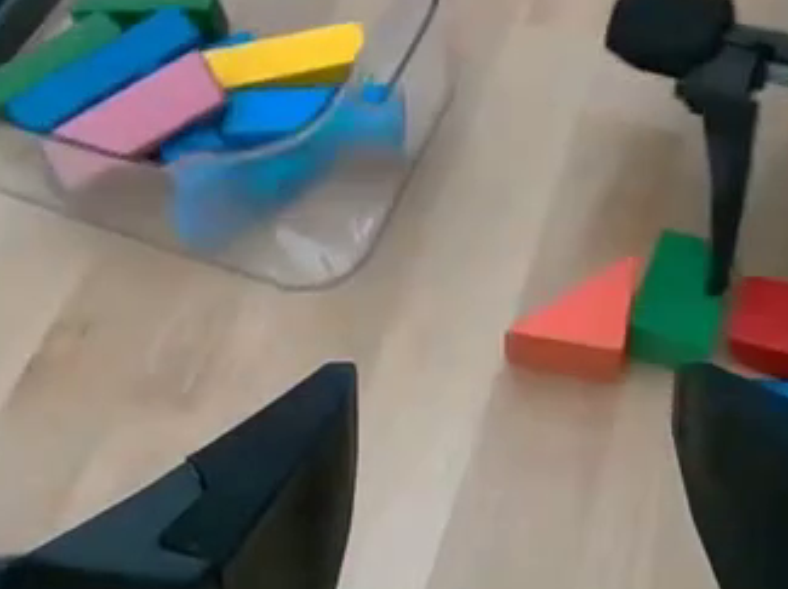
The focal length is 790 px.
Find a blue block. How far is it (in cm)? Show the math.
Position in the image: (83, 83)
Opposite edges: (15, 122), (190, 22)
Size in pixels = √((190 − 15)² + (122 − 22)²) = 202 px
Real size ≈ 9.0 cm
Distance = focal length × real size ÷ size in pixels = 790 × 9.0 ÷ 202 = 35.2 cm
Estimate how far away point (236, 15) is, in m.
0.42
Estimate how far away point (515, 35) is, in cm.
39.2
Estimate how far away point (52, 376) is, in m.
0.32
